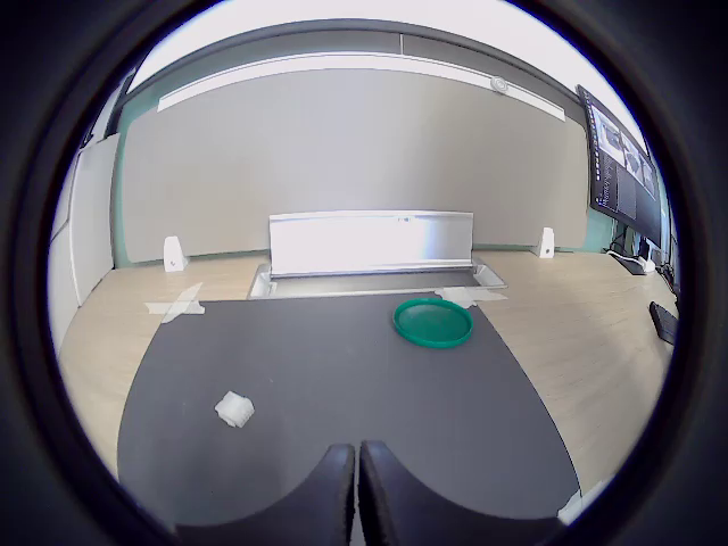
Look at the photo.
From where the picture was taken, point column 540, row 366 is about 26.5cm away.
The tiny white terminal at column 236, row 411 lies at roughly 20.4cm from the camera.
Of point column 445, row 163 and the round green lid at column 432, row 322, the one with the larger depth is point column 445, row 163.
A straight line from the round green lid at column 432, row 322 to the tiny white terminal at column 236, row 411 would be 22.3cm long.
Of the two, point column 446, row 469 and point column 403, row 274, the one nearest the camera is point column 446, row 469.
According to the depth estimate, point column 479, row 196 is 47.6cm from the camera.
